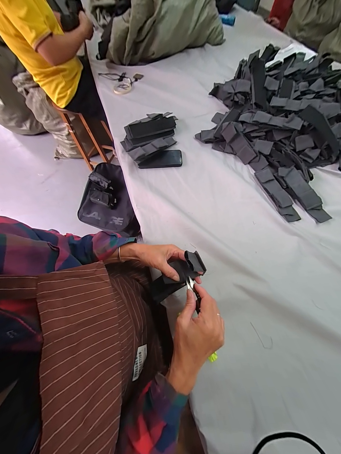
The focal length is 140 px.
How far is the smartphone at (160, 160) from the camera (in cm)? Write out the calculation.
Edge pixels: (138, 164), (182, 161)
Real size across the view ≈ 16.4 cm
Size in the image = sqrt((182 - 138)^2 + (164 - 161)^2) = 44 px
Distance from the camera = focal length * real size / size in the image = 140 * 16.4 / 44 = 52.2 cm
